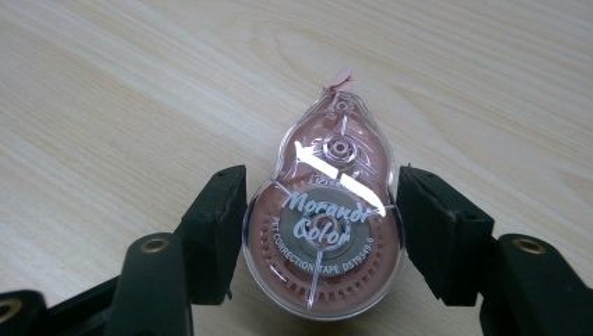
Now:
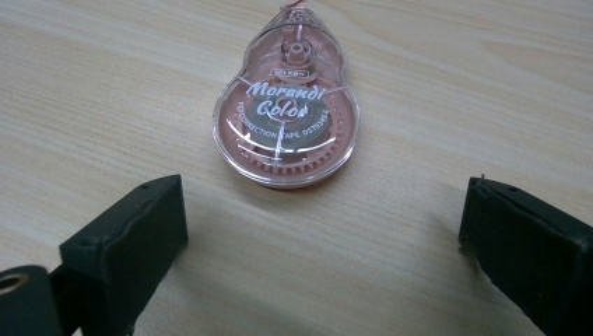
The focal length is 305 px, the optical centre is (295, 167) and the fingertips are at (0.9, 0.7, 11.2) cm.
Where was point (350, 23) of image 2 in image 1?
[431, 127]
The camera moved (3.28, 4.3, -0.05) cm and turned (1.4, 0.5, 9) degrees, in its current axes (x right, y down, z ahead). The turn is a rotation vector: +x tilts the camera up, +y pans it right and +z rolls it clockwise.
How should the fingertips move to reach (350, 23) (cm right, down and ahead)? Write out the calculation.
Same point in image 1: (431, 127)
Lens distortion: small
Corrected for the turn = (431, 127) rotated by (-1.4, -0.5, -9) degrees = (420, 114)
Disparity in y = 114 - 23 = 91 px
Pixels from centre = 114 - 167 = -53 px
Depth = (focal length × move down - pixels from centre × move ahead) / disparity = (305 × 4.3 - (-53) × (-0.05)) / 91 = (1311.5 - 2.65) / 91 = 1308.85 / 91 = 14.4 cm
Right of the camera = (x - centre x) × depth / focal length = (350 - 295) × 14.4 / 305 = 2.6 cm
Down from the camera = (y - centre y) × depth / focal length = (23 - 167) × 14.4 / 305 = -6.8 cm
Offset = (right, down, depth) - fingertips = (2.6, -6.8, 14.4) - (0.9, 0.7, 11.2) = (1.7, -7.5, 3.2) cm
Between the fingers? no
